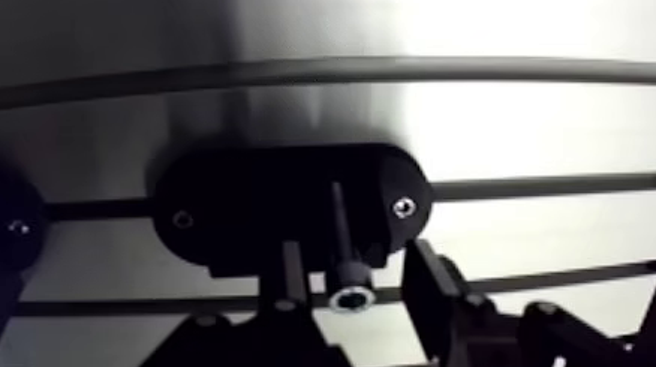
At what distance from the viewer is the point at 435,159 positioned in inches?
8.53

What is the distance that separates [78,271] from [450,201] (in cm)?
15.6

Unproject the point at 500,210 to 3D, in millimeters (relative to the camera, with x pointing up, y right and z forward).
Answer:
(-11, 72, 232)

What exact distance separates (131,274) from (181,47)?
0.100 m

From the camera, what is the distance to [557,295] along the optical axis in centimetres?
25.9

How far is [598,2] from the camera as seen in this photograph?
7.60 inches

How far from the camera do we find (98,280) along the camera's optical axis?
227mm

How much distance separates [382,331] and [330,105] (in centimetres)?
11.1

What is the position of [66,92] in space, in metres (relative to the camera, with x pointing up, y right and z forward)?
(0.034, -0.095, 0.193)

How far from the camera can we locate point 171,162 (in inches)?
8.06

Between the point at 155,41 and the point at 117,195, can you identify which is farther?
the point at 117,195

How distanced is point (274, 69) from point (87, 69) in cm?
6.6

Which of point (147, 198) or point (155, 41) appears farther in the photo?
point (147, 198)

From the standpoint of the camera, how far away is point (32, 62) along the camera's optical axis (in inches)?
7.08

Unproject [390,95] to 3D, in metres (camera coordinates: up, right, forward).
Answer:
(0.031, 0.022, 0.202)

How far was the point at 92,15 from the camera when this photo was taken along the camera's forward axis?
176mm

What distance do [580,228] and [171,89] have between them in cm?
18.3

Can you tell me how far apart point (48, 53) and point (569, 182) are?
8.46 inches

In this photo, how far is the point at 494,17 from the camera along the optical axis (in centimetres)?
19.2

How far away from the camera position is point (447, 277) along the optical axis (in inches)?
6.09
